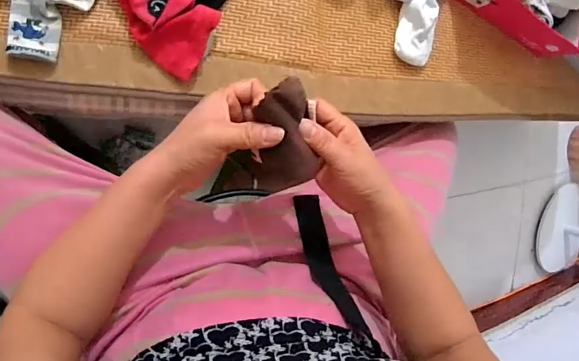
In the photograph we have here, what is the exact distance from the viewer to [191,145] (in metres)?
0.347

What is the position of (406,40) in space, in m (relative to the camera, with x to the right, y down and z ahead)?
(0.160, -0.186, 0.523)

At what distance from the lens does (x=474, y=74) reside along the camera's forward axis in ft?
1.915

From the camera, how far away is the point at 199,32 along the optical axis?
0.410m

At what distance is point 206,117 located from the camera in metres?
0.356

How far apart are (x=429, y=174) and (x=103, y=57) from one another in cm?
47.2

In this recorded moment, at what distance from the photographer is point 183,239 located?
444 mm

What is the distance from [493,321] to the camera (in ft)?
4.175

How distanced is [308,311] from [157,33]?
32.1 cm

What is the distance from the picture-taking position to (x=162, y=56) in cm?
41.8

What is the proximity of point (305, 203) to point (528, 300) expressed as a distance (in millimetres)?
1322

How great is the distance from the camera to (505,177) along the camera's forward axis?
1.273 m

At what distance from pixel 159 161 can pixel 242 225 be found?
15.1 centimetres

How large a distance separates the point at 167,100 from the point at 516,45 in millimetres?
573

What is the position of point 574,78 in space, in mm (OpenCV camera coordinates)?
(582, -177, 681)

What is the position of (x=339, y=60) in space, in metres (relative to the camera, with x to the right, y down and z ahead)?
(0.064, -0.151, 0.507)

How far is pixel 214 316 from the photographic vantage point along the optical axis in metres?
0.374
